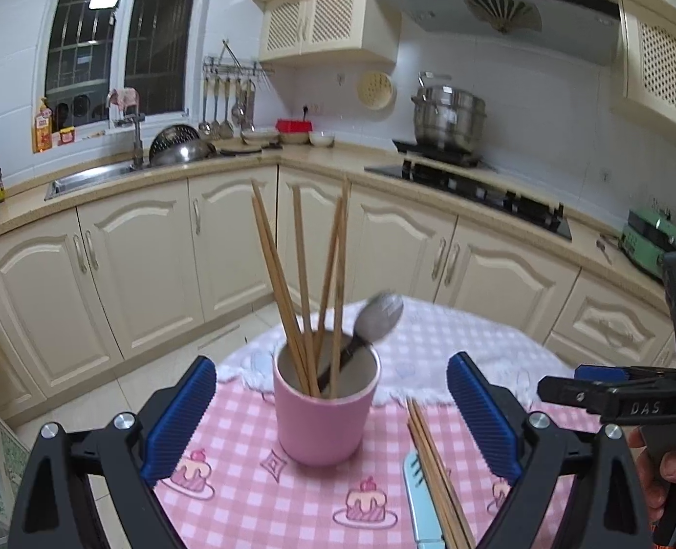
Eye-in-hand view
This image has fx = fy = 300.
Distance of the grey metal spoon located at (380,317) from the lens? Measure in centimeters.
23.1 cm
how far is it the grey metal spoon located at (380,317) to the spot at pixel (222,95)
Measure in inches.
67.1 in
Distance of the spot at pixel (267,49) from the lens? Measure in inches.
53.9 in
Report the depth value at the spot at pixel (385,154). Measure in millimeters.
1507 mm
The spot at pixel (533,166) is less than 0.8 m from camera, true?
No
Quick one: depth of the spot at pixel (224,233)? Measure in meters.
1.179 m
